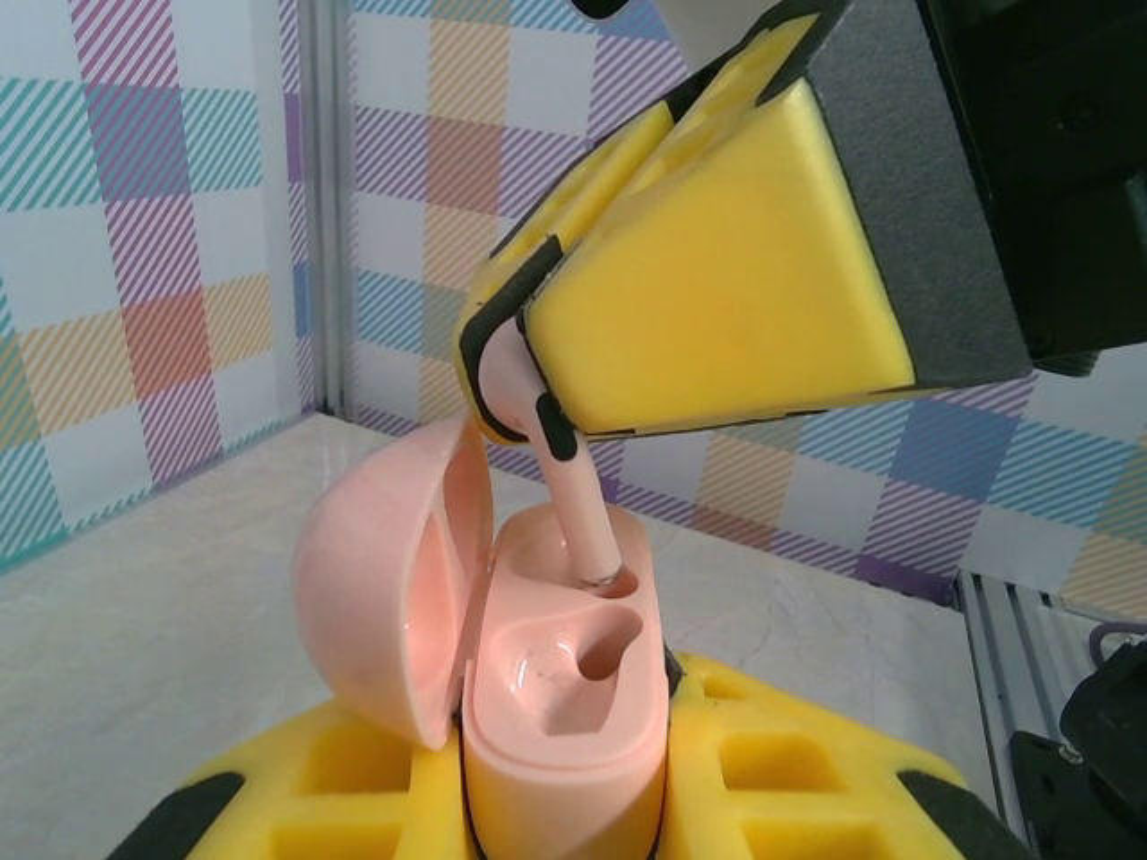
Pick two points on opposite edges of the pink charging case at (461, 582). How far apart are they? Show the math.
Physical size ≈ 4.4 cm
Edges: (352, 468), (662, 791)
Apparent size = sqrt((662 - 352)^2 + (791 - 468)^2) = 448 px
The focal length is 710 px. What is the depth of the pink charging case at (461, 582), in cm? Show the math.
Depth = focal length * physical size / apparent size = 710 * 4.4 / 448 = 7.0 cm
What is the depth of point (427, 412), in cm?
86.8
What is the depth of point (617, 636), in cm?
7.9
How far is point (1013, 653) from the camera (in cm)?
58.3
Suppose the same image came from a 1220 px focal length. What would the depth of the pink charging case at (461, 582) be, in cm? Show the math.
Depth = focal length * physical size / apparent size = 1220 * 4.4 / 448 = 12.0 cm
